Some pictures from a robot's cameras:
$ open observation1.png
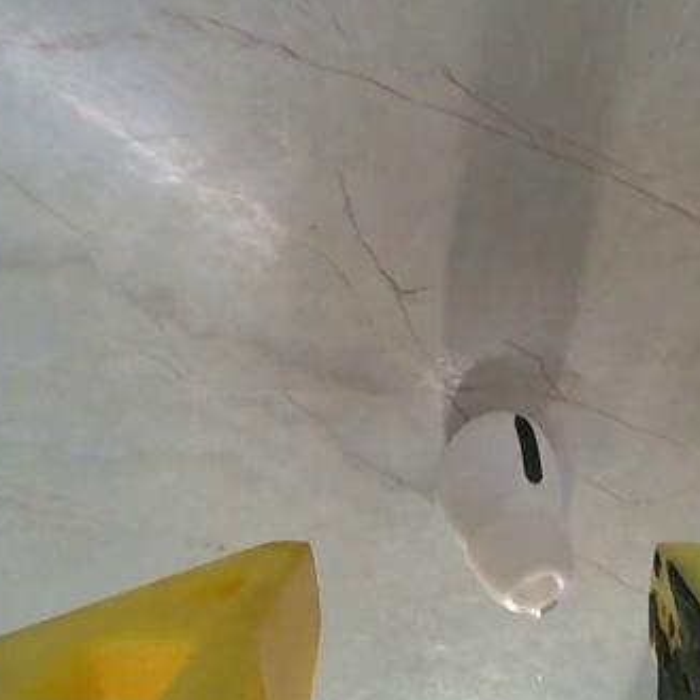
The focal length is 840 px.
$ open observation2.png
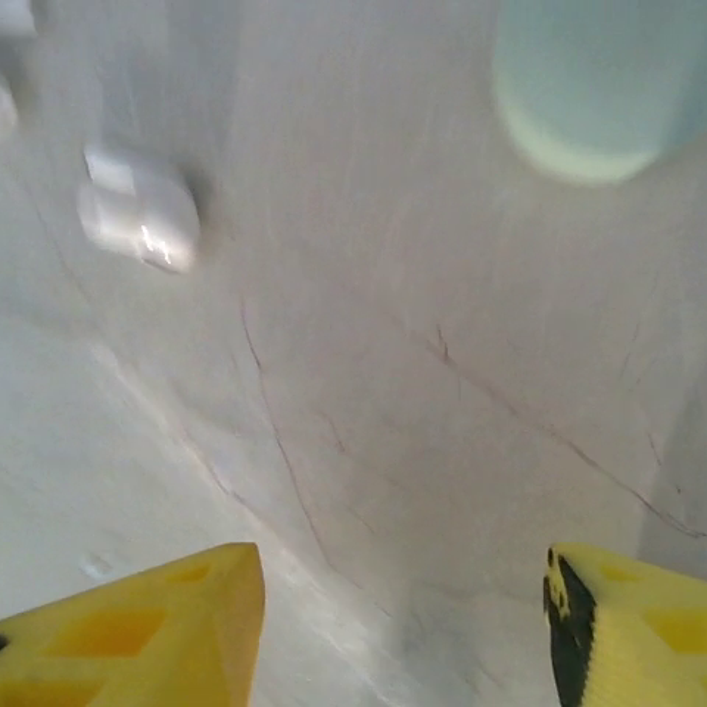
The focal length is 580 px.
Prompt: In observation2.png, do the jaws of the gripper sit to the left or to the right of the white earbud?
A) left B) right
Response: B)

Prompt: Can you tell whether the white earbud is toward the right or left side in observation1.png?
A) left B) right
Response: B)

